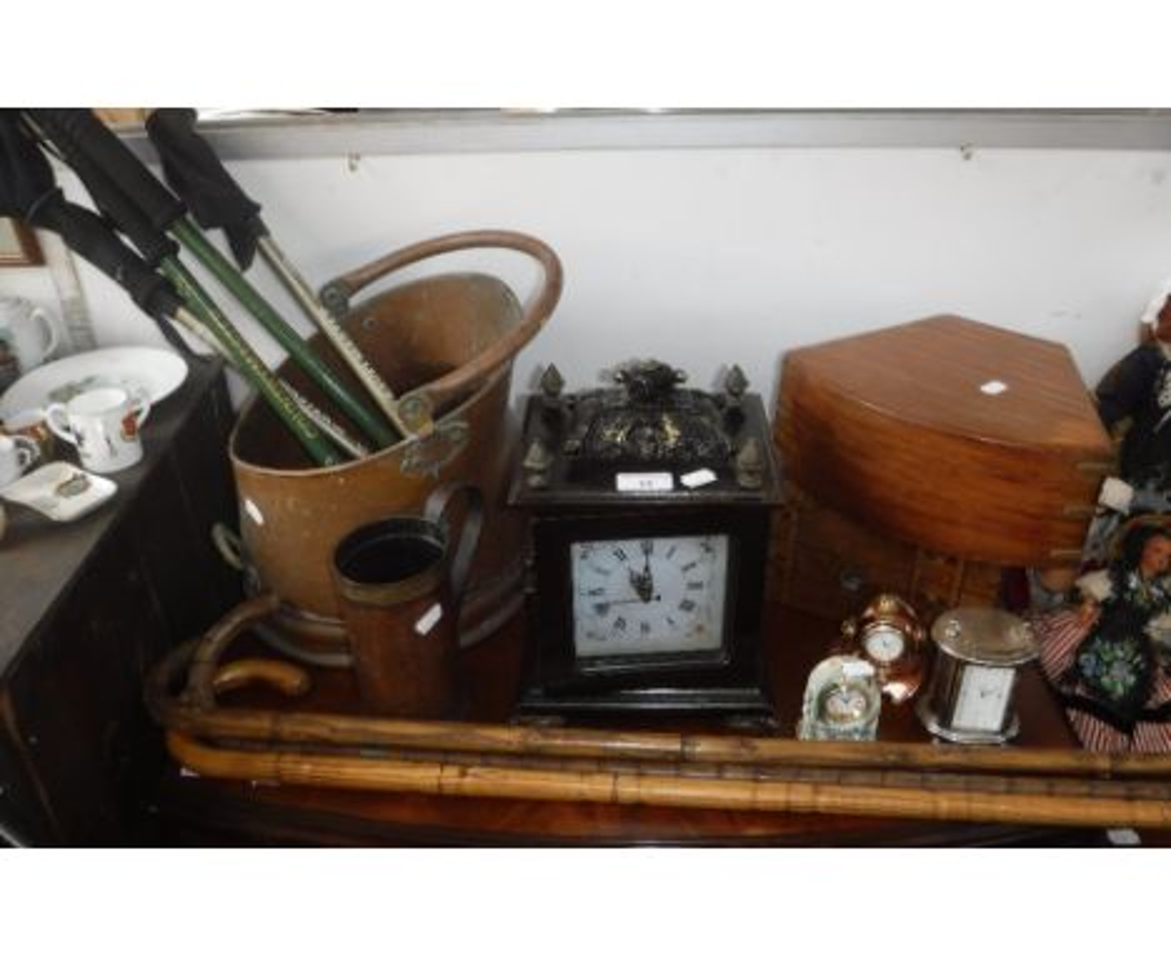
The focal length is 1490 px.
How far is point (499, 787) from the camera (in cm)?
134.1
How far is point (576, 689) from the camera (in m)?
1.425
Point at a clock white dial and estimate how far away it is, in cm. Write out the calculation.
Pixel: (649, 594)
Opposite edges: (574, 606), (726, 584)
Size in the image = √((726 - 574)² + (606 - 584)²) = 154 px
Real size ≈ 14.4 cm
Distance = focal length × real size / size in the image = 1490 × 14.4 / 154 = 139.3 cm
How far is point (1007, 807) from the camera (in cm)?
130.3
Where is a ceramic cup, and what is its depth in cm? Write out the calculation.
Pixel: (101, 426)
Opposite edges: (46, 411), (138, 436)
Size in the image = √((138 - 46)² + (436 - 411)²) = 95 px
Real size ≈ 9.2 cm
Distance = focal length × real size / size in the image = 1490 × 9.2 / 95 = 144.3 cm
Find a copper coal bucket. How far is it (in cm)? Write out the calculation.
Pixel: (466, 441)
Opposite edges: (281, 641), (511, 236)
Size in the image = √((511 - 281)² + (641 - 236)²) = 466 px
Real size ≈ 45.8 cm
Distance = focal length × real size / size in the image = 1490 × 45.8 / 466 = 146.4 cm
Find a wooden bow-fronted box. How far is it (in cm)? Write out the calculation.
Pixel: (947, 439)
Opposite edges: (781, 394), (1099, 481)
Size in the image = √((1099 - 781)² + (481 - 394)²) = 330 px
Real size ≈ 31.2 cm
Distance = focal length × real size / size in the image = 1490 × 31.2 / 330 = 140.9 cm
